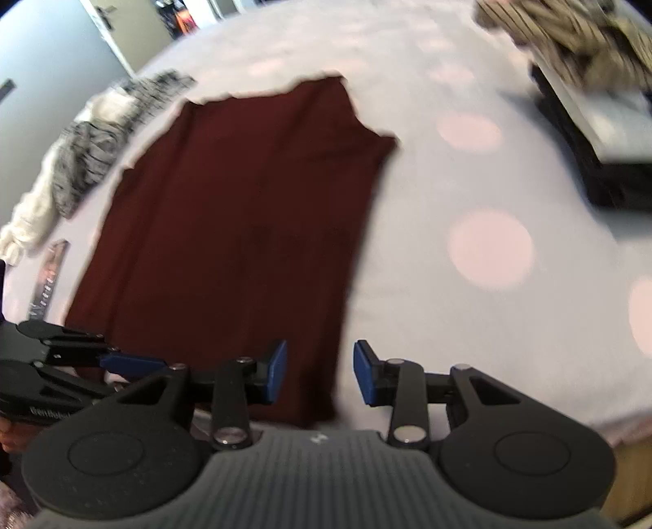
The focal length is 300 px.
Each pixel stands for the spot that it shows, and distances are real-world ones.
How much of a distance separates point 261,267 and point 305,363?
0.09 meters

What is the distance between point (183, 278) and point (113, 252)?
0.475ft

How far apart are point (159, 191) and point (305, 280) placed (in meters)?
0.27

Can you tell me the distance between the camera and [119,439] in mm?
45

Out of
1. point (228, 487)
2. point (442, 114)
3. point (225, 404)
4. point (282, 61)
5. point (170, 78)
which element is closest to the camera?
point (228, 487)

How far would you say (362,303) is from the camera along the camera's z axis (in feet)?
0.74

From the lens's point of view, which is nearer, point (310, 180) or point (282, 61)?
point (310, 180)

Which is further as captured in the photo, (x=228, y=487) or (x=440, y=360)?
(x=440, y=360)

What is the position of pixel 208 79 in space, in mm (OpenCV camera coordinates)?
(-264, -452, 570)

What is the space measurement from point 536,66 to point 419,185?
274 mm

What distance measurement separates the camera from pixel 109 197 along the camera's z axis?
42.3 centimetres

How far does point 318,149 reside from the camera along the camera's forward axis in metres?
0.31

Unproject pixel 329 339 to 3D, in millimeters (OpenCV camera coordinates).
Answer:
(5, 47, 213)

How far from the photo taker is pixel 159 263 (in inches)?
11.76

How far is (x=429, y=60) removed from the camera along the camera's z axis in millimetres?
387

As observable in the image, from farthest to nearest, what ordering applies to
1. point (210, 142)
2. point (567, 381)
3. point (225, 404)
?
point (210, 142) → point (567, 381) → point (225, 404)

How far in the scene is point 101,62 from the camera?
53.17 inches

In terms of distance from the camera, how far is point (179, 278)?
0.923 feet

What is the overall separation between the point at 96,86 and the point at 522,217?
2479 millimetres

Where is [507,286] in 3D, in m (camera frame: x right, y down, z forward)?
(0.141, 0.010, 0.201)

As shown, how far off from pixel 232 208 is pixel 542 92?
412 millimetres

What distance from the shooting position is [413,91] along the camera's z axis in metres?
0.34
